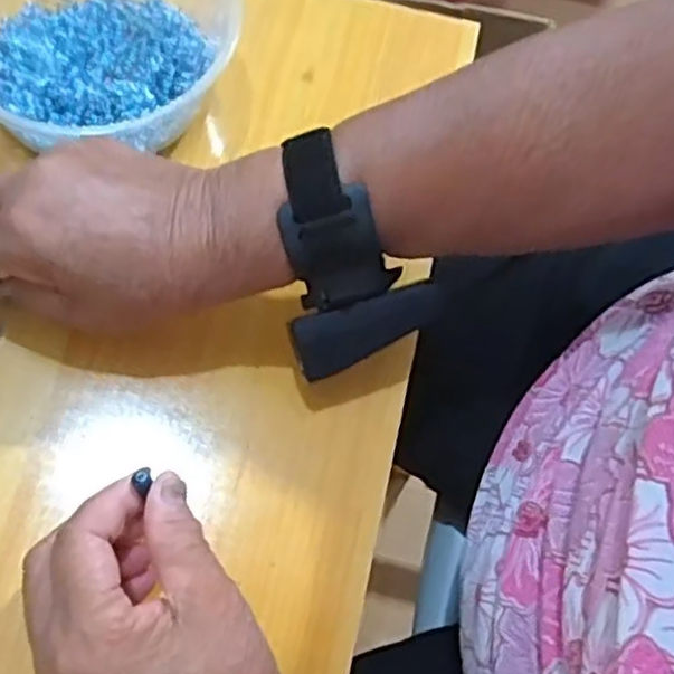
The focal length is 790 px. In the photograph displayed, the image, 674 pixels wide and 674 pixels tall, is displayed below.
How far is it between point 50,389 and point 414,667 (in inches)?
9.39

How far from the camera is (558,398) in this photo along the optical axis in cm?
36.1

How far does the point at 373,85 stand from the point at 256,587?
28.1cm

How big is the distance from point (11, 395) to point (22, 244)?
0.090 meters

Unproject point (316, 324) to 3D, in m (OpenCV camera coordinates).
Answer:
(-0.010, -0.005, 0.341)

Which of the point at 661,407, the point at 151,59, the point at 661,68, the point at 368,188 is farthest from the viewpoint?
the point at 151,59

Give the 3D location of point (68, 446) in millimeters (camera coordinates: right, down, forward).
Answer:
(-123, 50, 348)

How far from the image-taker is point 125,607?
0.271 metres

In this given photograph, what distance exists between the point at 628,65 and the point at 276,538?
0.227 meters

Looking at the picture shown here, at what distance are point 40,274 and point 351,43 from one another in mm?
241

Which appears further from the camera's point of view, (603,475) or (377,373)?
(377,373)

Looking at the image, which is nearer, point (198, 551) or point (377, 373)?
point (198, 551)

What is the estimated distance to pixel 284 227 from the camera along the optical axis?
12.32 inches

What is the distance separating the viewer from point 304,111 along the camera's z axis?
0.444 meters

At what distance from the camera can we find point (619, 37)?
0.296m

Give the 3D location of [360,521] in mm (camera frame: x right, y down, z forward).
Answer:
(10, 86, 361)

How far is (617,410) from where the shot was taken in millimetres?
300

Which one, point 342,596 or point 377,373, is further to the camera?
point 377,373

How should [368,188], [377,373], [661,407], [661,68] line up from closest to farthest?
[661,407] → [661,68] → [368,188] → [377,373]

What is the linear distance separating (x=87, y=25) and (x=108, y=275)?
0.182 metres

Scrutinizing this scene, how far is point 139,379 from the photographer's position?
0.370 meters

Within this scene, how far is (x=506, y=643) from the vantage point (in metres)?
0.312

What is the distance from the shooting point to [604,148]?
0.292 metres
